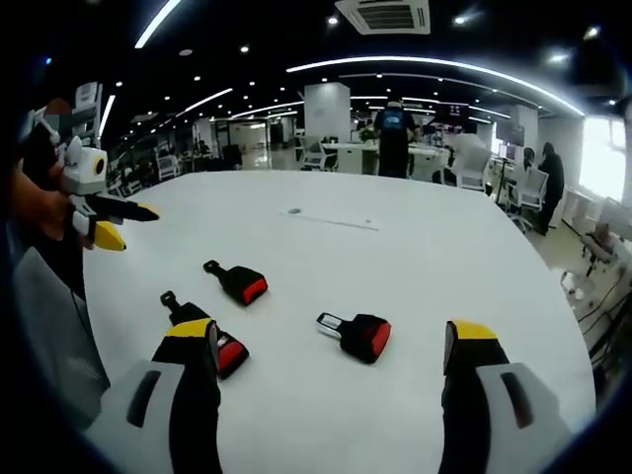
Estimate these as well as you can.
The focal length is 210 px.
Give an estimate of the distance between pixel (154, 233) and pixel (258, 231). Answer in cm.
39

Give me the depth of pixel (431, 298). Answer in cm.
29

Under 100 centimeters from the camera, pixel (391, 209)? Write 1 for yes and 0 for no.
1

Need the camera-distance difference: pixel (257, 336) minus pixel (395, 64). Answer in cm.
-325

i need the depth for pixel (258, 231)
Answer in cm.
53

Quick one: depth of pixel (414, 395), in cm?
16

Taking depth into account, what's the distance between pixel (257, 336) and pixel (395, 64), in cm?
552

